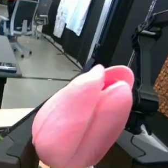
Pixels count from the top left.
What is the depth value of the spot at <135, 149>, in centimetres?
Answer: 6.7 cm
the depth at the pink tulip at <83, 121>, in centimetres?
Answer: 6.5 cm
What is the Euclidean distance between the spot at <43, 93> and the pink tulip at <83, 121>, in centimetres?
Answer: 241.5 cm
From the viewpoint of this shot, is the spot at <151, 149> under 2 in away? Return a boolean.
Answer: false
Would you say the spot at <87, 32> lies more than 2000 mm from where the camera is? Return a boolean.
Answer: true
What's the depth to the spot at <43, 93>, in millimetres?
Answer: 2410 mm
